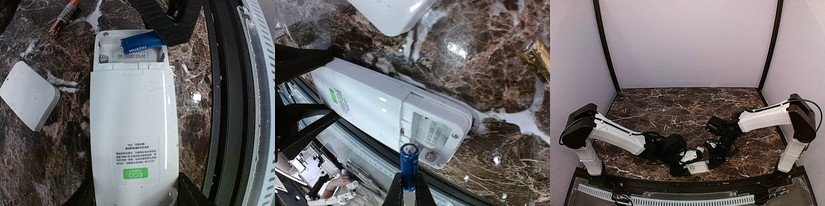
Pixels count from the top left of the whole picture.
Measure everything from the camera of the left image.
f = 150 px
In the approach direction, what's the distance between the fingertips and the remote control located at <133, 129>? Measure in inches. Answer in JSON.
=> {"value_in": 0.4}
